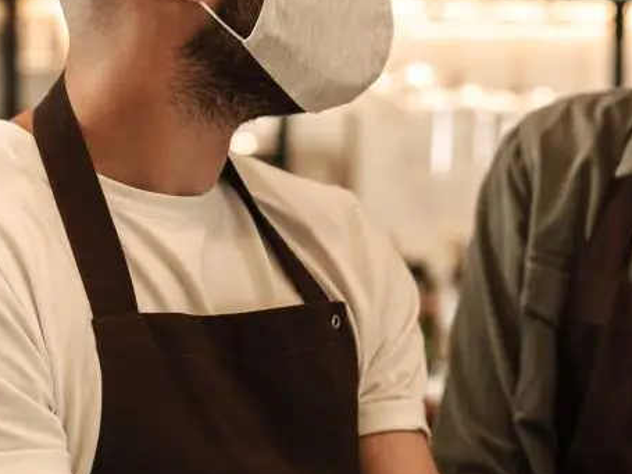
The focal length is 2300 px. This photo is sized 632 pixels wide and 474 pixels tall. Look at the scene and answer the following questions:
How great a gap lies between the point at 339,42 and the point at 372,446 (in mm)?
370

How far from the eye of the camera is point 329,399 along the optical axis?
199 centimetres

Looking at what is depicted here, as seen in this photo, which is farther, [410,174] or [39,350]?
[410,174]

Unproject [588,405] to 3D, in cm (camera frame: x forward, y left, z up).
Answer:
(233, -28, -17)

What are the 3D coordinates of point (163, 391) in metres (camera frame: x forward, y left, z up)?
(1.87, 0.12, -0.13)

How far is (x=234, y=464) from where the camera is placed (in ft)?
6.25

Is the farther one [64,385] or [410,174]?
[410,174]

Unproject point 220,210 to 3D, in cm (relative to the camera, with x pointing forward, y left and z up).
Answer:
(202, 8, 2)

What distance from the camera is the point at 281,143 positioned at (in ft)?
15.0

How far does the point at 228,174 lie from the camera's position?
205cm

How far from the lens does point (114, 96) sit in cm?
194

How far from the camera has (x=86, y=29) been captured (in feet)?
6.41

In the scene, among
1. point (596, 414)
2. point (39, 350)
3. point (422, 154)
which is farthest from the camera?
point (422, 154)

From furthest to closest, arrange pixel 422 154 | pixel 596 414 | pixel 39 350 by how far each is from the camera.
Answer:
pixel 422 154 → pixel 596 414 → pixel 39 350

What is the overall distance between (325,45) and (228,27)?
0.28 feet

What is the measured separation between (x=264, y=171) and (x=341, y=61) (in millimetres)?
187

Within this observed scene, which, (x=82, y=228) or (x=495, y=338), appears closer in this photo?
(x=82, y=228)

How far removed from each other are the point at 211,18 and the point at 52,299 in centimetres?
27

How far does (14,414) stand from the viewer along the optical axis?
1737mm

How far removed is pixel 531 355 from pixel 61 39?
2879 mm

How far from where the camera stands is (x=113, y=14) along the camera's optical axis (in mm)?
1927

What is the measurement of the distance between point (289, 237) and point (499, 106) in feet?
7.42

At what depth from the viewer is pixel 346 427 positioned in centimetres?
201
